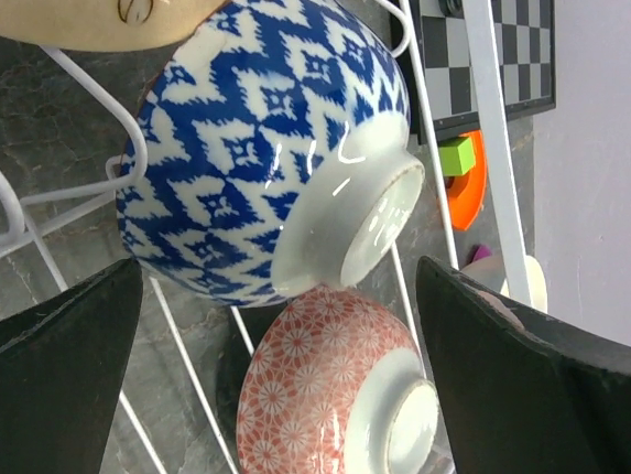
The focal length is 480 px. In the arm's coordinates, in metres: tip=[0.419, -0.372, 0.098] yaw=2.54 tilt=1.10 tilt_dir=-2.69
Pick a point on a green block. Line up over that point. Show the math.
Green block: pixel (455, 149)
Spot straight below the gripper: (276, 270)
Offset right in the picture ≈ 0.245 m
Offset up in the picture ≈ 0.065 m
Picture right, in the arm's axes = (cos(yaw), sin(yaw)) = (cos(2.54), sin(2.54)) = (-0.824, 0.566)
Picture up, in the arm's axes = (-sin(yaw), cos(yaw)) = (-0.566, -0.824)
Move = offset right × picture right + offset up × picture up = 0.245 × (-0.824, 0.566) + 0.065 × (-0.566, -0.824) = (-0.239, 0.085) m
New position = tip + move = (0.419, -0.372) + (-0.239, 0.085) = (0.180, -0.287) m
Distance to move = √((-0.239)² + 0.085²) = 0.254 m
Already lined up (within 0.02 m)? 0.254 ≥ 0.02, so no
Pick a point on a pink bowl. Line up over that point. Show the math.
Pink bowl: pixel (338, 397)
Spot straight below the gripper: (276, 270)
Offset right in the picture ≈ 0.055 m
Offset up in the picture ≈ -0.061 m
Picture right, in the arm's axes = (cos(yaw), sin(yaw)) = (cos(2.54), sin(2.54)) = (-0.824, 0.566)
Picture up, in the arm's axes = (-sin(yaw), cos(yaw)) = (-0.566, -0.824)
Move = offset right × picture right + offset up × picture up = 0.055 × (-0.824, 0.566) + (-0.061) × (-0.566, -0.824) = (-0.011, 0.081) m
New position = tip + move = (0.419, -0.372) + (-0.011, 0.081) = (0.408, -0.291) m
Distance to move = √((-0.011)² + 0.081²) = 0.082 m
Already lined up (within 0.02 m)? 0.082 ≥ 0.02, so no
